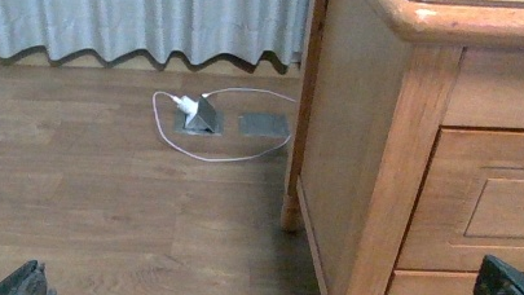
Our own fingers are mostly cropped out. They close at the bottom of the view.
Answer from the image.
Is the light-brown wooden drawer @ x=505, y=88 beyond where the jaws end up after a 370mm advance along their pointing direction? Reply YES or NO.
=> NO
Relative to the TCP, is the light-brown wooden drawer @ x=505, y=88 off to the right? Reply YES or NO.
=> YES
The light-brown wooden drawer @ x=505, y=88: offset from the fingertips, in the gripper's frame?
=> right 209mm, then down 60mm, then forward 279mm
